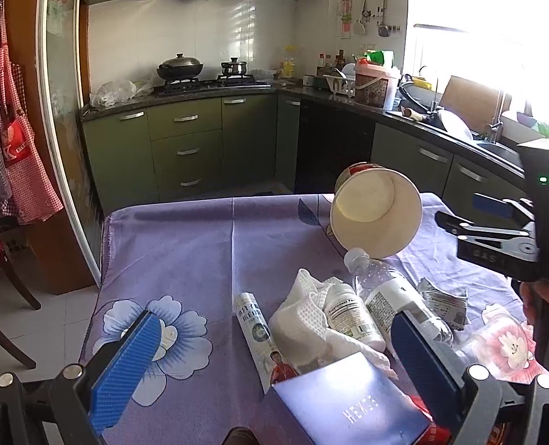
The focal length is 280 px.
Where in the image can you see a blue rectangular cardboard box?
(349, 415)

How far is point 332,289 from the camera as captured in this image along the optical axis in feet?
0.933

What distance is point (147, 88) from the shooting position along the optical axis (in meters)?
1.670

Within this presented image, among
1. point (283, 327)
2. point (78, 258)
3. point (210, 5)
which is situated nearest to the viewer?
point (283, 327)

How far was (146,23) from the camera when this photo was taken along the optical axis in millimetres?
1491

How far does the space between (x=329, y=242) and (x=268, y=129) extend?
1599 millimetres

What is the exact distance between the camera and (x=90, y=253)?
1.113 meters

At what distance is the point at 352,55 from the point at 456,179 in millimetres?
1395

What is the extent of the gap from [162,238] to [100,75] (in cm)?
191.2

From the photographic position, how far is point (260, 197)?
18.82 inches

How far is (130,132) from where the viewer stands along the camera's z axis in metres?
1.433

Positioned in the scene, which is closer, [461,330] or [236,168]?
[461,330]

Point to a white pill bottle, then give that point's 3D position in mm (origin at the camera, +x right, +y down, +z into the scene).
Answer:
[352, 318], at (74, 91, 246)

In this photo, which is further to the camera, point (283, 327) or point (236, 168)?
point (236, 168)

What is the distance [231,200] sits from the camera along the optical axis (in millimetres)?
469

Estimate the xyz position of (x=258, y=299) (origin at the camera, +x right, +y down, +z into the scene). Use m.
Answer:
(-0.019, 0.091, 0.322)

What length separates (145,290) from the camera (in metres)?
0.322

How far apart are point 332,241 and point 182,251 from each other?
0.228 m

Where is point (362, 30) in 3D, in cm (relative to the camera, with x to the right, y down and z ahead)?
(61.9, -137.1, 155.0)
